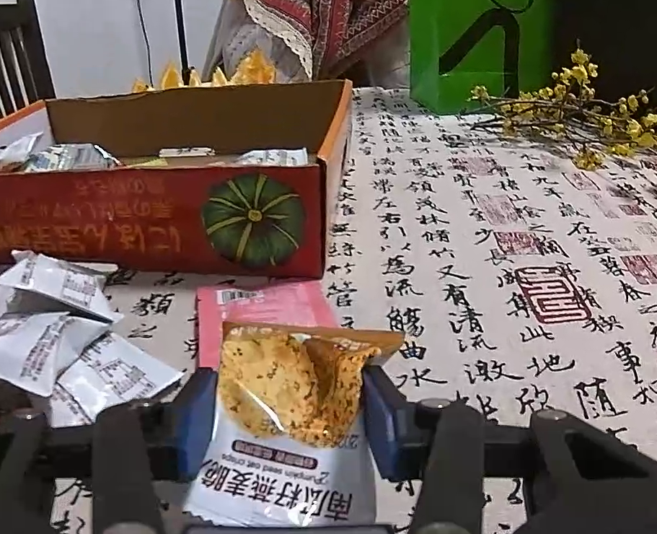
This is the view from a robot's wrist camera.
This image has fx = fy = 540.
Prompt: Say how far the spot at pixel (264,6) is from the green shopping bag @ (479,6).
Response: 0.745 m

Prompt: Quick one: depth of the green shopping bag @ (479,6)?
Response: 0.560 m

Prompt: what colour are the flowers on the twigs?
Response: yellow

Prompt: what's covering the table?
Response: A pale cloth printed with black Chinese calligraphy and red seal marks.

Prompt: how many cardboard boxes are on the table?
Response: There is one cardboard box.

